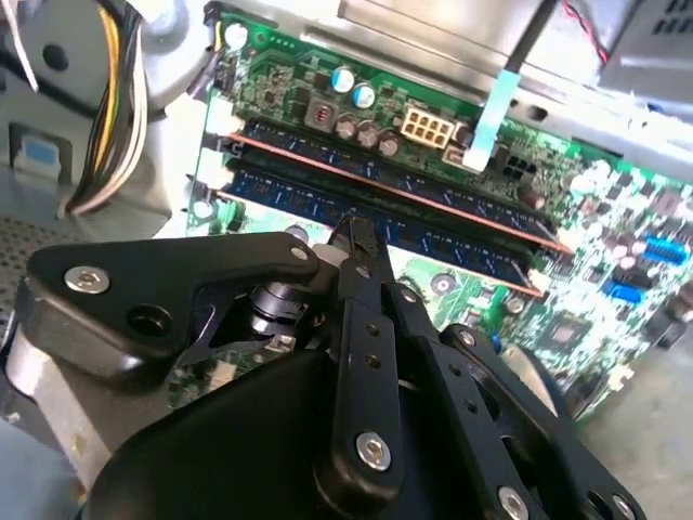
Guess how far the point at x=262, y=459 is from the lens.

~2.4 inches

what is distance of the point at x=402, y=489 to the camera

~2.6 inches

which is deeper the point at x=481, y=384 or the point at x=405, y=134

the point at x=405, y=134

Which one's further back, the point at x=362, y=361 or the point at x=289, y=76?

the point at x=289, y=76

